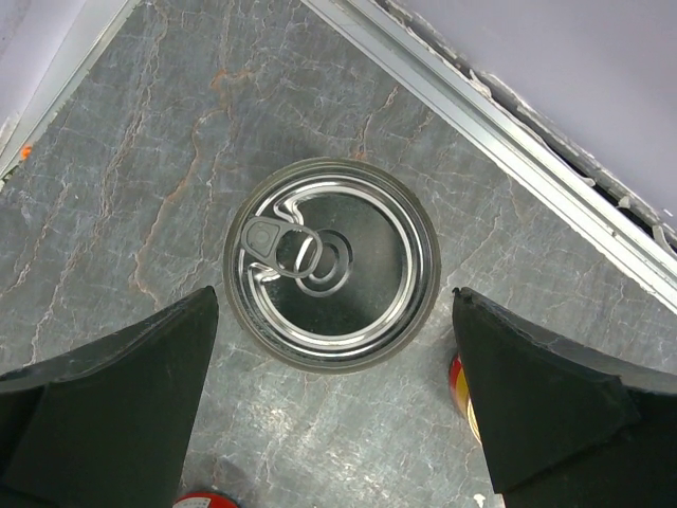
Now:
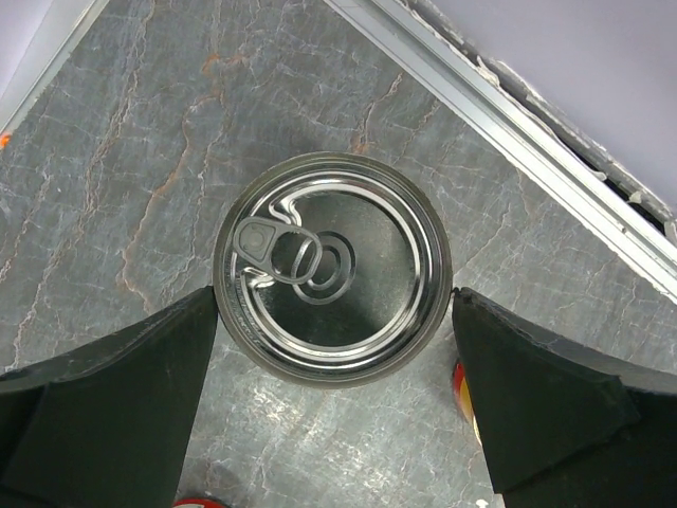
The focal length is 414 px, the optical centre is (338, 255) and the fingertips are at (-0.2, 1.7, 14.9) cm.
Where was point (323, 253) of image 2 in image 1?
[323, 249]
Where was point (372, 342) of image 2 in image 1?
[369, 331]
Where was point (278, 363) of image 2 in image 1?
[283, 351]
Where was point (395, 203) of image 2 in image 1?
[389, 204]
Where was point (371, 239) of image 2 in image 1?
[367, 237]
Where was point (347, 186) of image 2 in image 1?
[345, 189]
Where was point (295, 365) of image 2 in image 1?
[298, 353]
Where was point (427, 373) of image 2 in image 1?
[425, 370]
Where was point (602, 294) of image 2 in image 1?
[591, 294]
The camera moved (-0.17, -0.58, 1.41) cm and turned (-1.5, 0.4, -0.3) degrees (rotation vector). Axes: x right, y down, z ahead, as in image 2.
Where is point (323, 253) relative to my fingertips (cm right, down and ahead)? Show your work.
In image 1: (323, 249)
Lens distortion: small
With the camera's turn undone = (323, 249) rotated by (1.5, -0.4, 0.3) degrees = (320, 238)
Shift in y = 238 - 253 = -15 px
Pixels from centre = 238 - 255 = -17 px
Depth = (focal length × move down - pixels from centre × move ahead) / shift = (414 × (-0.58) - (-17) × 1.41) / (-15) = (-240.12 - (-23.97)) / (-15) = -216.15 / (-15) = 14.4 cm
Right of the camera = (x - centre x) × depth / focal length = (323 - 338) × 14.4 / 414 = -0.5 cm
Down from the camera = (y - centre y) × depth / focal length = (253 - 255) × 14.4 / 414 = -0.1 cm
Offset = (right, down, depth) - fingertips = (-0.5, -0.1, 14.4) - (-0.2, 1.7, 14.9) = (-0.3, -1.8, -0.5) cm
Would the fingertips close on that exact spot? maybe
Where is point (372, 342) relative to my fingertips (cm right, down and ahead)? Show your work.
In image 1: (369, 331)
Lens distortion: small
With the camera's turn undone = (369, 331) rotated by (1.5, -0.4, 0.3) degrees = (366, 320)
Shift in y = 320 - 342 = -22 px
Pixels from centre = 320 - 255 = 65 px
Depth = (focal length × move down - pixels from centre × move ahead) / shift = (414 × (-0.58) - 65 × 1.41) / (-22) = (-240.12 - 91.65) / (-22) = -331.77 / (-22) = 15.1 cm
Right of the camera = (x - centre x) × depth / focal length = (372 - 338) × 15.1 / 414 = 1.2 cm
Down from the camera = (y - centre y) × depth / focal length = (342 - 255) × 15.1 / 414 = 3.2 cm
Offset = (right, down, depth) - fingertips = (1.2, 3.2, 15.1) - (-0.2, 1.7, 14.9) = (1.4, 1.5, 0.2) cm
Would the fingertips close on that exact spot? maybe
